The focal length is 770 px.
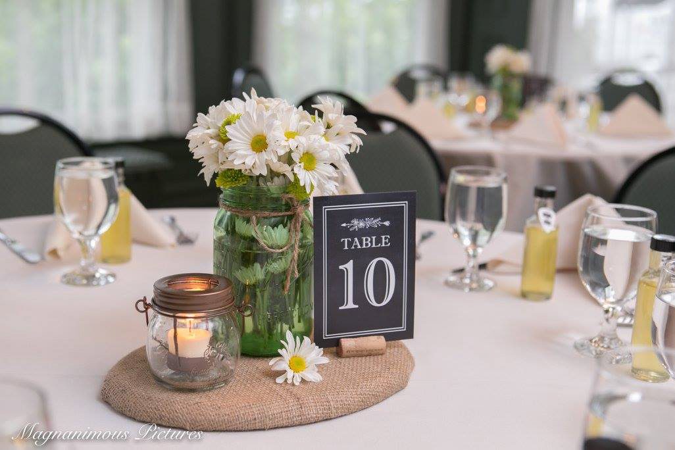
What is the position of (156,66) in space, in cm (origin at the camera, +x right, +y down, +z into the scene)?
(-109, -96, 464)

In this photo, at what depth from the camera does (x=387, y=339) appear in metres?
0.95

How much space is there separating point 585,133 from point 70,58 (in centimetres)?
274

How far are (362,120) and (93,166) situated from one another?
1.09 meters

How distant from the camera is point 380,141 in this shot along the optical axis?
204cm

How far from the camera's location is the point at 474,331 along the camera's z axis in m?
1.05

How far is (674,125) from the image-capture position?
508cm

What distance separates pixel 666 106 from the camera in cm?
513

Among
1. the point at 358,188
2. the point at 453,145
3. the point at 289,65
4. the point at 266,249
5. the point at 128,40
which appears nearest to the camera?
the point at 266,249

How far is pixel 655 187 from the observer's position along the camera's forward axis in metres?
1.75

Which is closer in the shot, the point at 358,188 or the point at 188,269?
the point at 188,269

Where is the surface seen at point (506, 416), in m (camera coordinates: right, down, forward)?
(0.18, 0.20, 0.80)

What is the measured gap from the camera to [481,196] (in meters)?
1.19

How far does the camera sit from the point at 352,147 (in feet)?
2.96

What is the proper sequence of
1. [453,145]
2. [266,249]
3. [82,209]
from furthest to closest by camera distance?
1. [453,145]
2. [82,209]
3. [266,249]

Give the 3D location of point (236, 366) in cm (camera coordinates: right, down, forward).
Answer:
(-11, 15, 80)

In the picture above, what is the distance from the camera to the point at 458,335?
3.38 ft

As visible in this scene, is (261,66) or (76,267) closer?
(76,267)

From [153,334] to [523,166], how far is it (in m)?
2.17

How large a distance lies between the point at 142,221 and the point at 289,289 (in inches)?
24.0

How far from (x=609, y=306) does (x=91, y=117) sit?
12.7ft

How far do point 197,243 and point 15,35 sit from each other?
3.04 m

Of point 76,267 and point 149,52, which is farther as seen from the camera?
point 149,52
